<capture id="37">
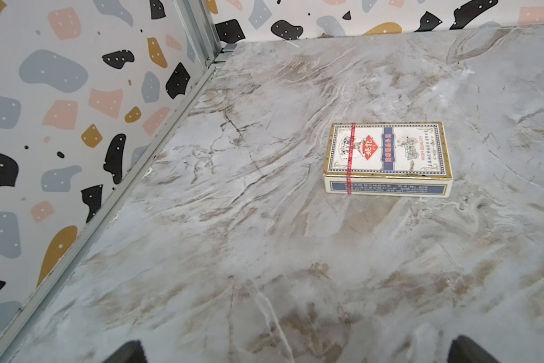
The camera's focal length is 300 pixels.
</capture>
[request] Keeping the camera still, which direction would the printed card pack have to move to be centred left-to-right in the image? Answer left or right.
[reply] Left.
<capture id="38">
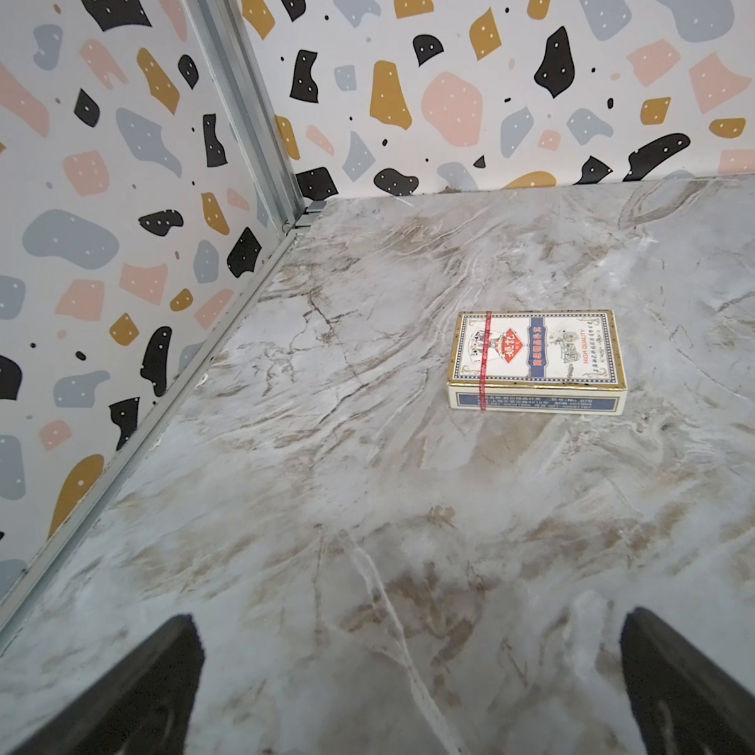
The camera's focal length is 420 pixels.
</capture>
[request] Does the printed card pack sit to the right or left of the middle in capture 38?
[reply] Right.
